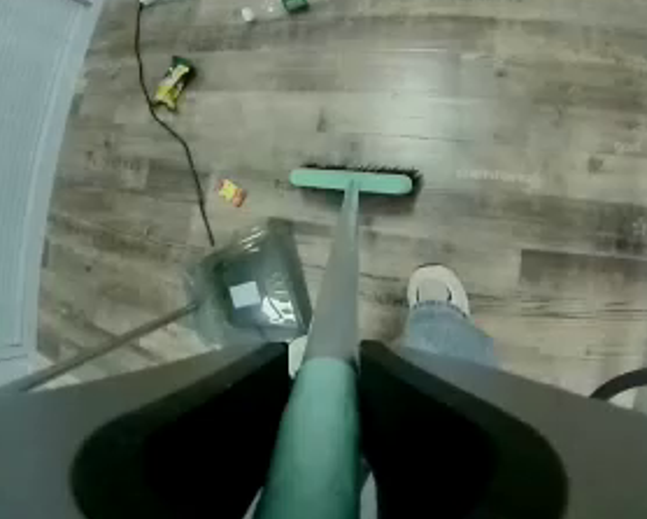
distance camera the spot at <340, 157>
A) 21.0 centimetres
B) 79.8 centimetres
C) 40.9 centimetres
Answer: B)
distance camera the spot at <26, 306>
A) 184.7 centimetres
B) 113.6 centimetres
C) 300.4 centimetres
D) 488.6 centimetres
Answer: B)
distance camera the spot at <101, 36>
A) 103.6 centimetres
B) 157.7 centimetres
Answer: A)
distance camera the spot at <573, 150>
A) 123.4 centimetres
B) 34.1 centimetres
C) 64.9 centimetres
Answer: C)
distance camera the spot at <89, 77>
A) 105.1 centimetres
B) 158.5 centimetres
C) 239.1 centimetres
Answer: A)
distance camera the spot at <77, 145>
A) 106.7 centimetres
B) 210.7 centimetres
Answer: A)
